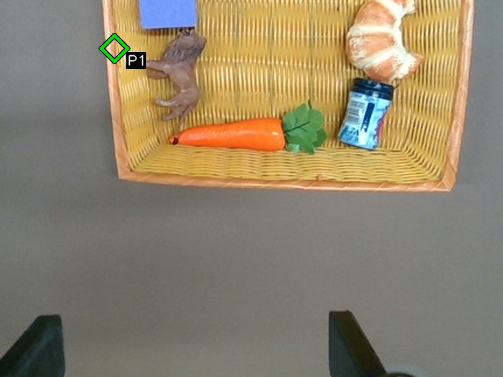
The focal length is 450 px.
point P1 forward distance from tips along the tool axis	352 mm
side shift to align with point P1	left 110 mm
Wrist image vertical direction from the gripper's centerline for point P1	up
